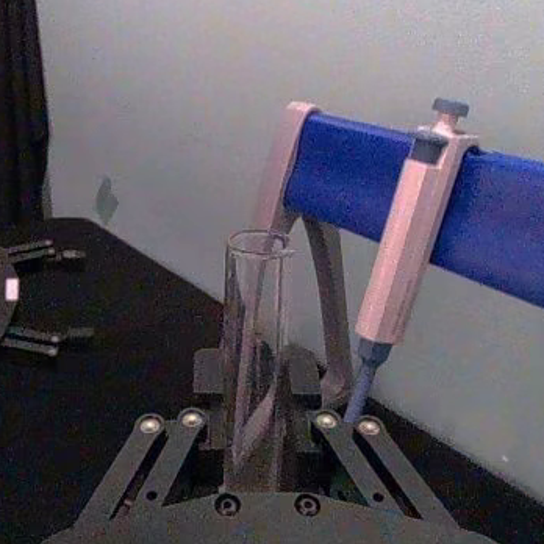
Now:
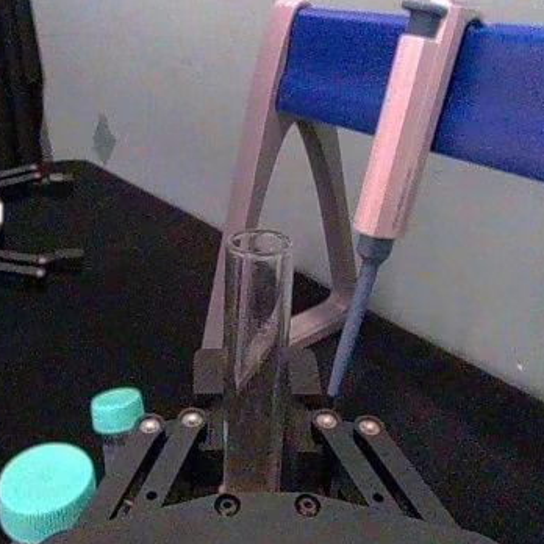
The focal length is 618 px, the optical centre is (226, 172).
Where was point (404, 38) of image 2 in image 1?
[408, 162]
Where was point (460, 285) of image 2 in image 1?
[451, 376]
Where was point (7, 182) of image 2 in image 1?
[22, 257]
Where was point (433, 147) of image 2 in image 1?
[432, 259]
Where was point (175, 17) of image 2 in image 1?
[185, 95]
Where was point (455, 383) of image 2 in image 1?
[445, 475]
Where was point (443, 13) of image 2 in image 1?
[444, 143]
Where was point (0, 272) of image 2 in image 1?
[15, 349]
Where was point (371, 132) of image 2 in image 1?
[374, 239]
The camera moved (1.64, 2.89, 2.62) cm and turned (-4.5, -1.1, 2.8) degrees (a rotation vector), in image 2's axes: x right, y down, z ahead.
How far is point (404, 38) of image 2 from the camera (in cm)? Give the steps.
Match in image 1: (408, 162)
Lens distortion: small
With the camera's turn undone = (408, 162) rotated by (4.5, 1.1, -2.8) degrees = (420, 104)
Disparity in y = 104 − 38 = 66 px
Pixels from centre = 104 − 172 = -68 px
Depth = (focal length × move down − pixels from centre × move ahead) / disparity = (618 × 2.89 − (-68) × 2.62) / 66 = (1786.02 − (-178.16)) / 66 = 1964.18 / 66 = 29.8 cm
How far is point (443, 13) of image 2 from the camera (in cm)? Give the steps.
Match in image 1: (444, 143)
Lens distortion: small
With the camera's turn undone = (444, 143) rotated by (4.5, 1.1, -2.8) degrees = (456, 83)
Disparity in y = 83 − 13 = 70 px
Pixels from centre = 83 − 172 = -89 px
Depth = (focal length × move down − pixels from centre × move ahead) / disparity = (618 × 2.89 − (-89) × 2.62) / 70 = (1786.02 − (-233.18)) / 70 = 2019.2 / 70 = 28.8 cm
